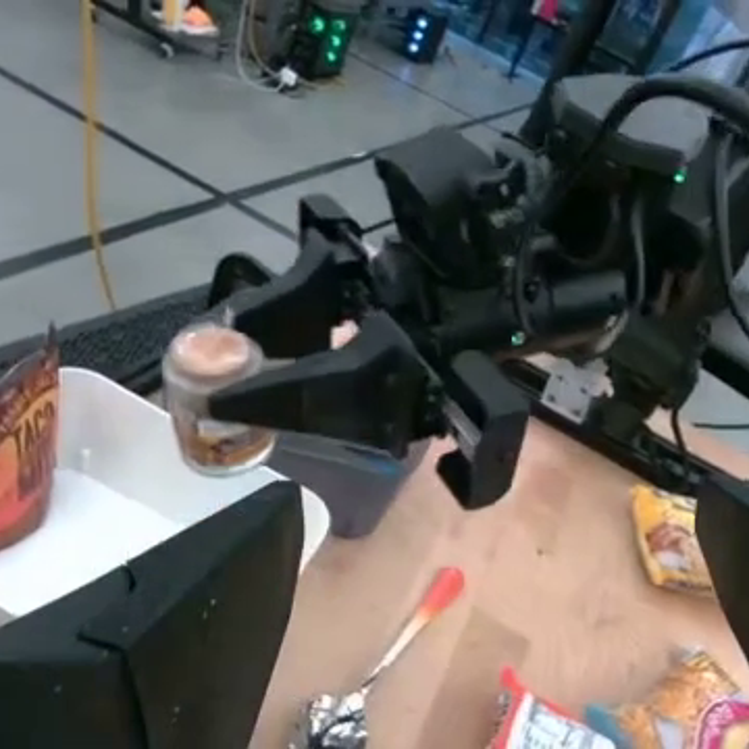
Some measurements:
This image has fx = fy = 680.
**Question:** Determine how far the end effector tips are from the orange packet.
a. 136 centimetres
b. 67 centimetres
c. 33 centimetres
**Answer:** c. 33 centimetres

